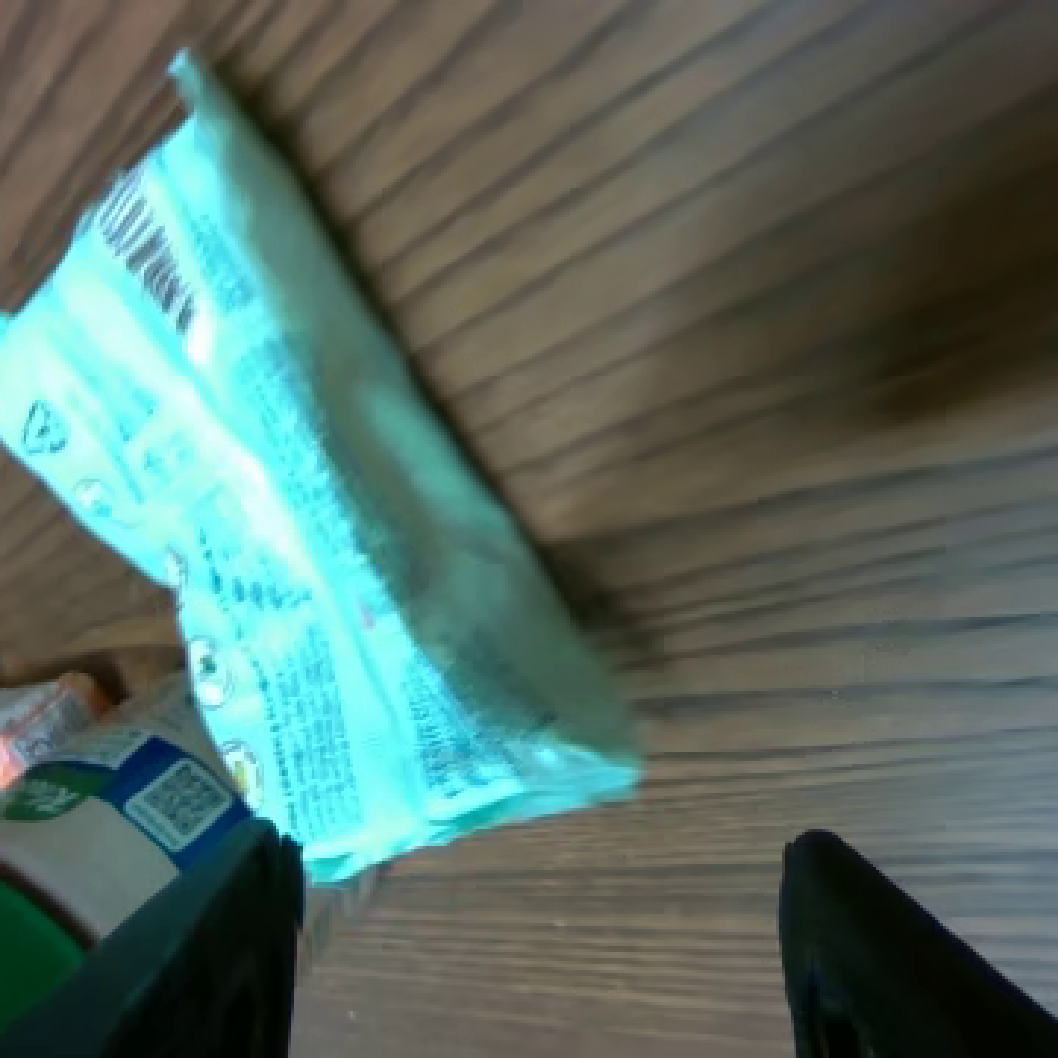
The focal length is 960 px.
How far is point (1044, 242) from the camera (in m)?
0.105
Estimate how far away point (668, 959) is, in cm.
18.3
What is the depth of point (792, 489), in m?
0.131
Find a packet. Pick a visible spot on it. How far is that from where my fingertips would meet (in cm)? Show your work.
Where the fingertips would meet: at (560, 875), depth: about 9.5 cm
Packet: at (195, 386), depth: about 14.0 cm
Forward = object depth - fingertip depth = 14.0 - 9.5 = 4.5 cm
Right of the fingertips: about -5.4 cm
Down from the fingertips: about -5.5 cm
Distance = sqrt(forward^2 + right^2 + down^2) = sqrt(4.5^2 + (-5.4)^2 + (-5.5)^2) = 8.9 cm
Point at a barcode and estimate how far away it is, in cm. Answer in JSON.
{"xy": [180, 803], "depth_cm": 16.8}
